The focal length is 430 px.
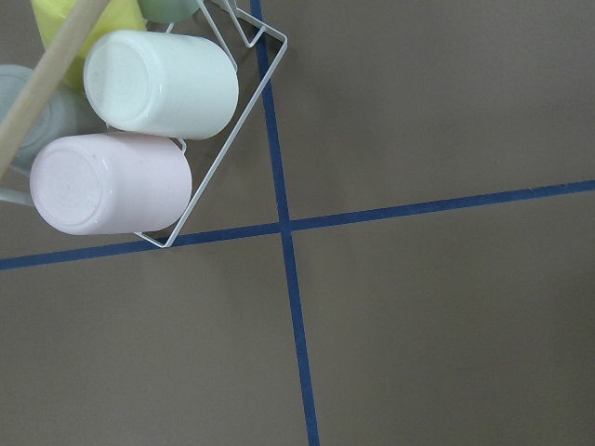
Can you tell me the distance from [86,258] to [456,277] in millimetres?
350

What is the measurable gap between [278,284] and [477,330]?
0.627ft

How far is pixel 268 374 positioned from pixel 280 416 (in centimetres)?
4.0

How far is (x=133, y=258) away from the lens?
41.2 cm

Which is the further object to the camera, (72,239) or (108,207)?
(72,239)

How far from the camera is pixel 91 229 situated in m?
0.253

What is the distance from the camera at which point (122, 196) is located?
0.255 m

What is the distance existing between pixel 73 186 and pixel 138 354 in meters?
0.217

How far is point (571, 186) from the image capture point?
0.408m

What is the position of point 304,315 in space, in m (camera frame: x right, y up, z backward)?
(0.006, -0.085, -0.408)

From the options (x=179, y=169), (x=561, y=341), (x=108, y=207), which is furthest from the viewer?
(x=561, y=341)

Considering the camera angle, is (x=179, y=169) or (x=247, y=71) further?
(x=247, y=71)

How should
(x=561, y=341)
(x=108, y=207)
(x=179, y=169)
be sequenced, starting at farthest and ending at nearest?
1. (x=561, y=341)
2. (x=179, y=169)
3. (x=108, y=207)

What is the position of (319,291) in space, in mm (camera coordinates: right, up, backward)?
(20, -62, -408)

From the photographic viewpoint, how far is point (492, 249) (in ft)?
1.336

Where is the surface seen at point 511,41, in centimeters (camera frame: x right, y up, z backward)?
(20.5, 17.7, -41.4)

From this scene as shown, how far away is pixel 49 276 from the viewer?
41.2 centimetres

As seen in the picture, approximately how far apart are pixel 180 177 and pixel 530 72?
342 millimetres

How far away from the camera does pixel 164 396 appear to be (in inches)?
16.02

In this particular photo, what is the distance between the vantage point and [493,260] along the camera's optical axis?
0.407 metres

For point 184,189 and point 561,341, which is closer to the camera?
point 184,189

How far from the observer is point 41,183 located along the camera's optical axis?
251mm

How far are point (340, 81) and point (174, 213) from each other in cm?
21.2
